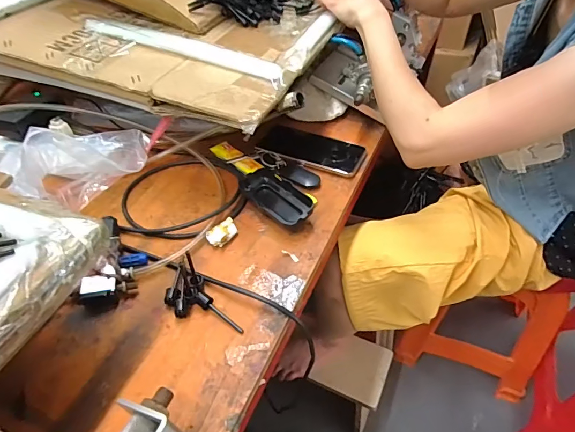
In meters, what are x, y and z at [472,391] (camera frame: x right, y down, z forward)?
(0.480, 0.454, 1.014)

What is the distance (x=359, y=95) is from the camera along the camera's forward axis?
1.984 ft

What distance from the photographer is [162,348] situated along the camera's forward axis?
0.397 meters

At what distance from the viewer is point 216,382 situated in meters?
0.371

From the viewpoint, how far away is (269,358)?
391 millimetres

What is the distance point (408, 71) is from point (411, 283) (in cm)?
30.3

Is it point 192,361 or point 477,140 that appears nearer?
point 192,361

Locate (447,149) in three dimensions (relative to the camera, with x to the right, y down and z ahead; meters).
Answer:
(0.206, -0.085, 0.505)

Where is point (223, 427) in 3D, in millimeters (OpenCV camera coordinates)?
(-56, 184, 343)

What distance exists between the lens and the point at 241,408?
356mm

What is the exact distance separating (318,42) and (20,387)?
0.559 m

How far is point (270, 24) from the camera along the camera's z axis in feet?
2.099

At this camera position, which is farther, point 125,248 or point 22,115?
point 22,115

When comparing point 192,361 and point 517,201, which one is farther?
point 517,201

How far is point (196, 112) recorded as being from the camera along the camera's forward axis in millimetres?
491

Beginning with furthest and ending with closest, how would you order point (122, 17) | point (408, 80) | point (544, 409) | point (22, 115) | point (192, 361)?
point (544, 409) > point (122, 17) > point (22, 115) > point (408, 80) > point (192, 361)

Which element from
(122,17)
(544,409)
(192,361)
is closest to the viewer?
(192,361)

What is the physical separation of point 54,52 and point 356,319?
610 millimetres

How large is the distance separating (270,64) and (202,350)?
0.380 meters

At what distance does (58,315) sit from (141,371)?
0.121m

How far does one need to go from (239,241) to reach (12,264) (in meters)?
0.250

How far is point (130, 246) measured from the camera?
0.490 metres

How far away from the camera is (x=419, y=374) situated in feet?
3.414
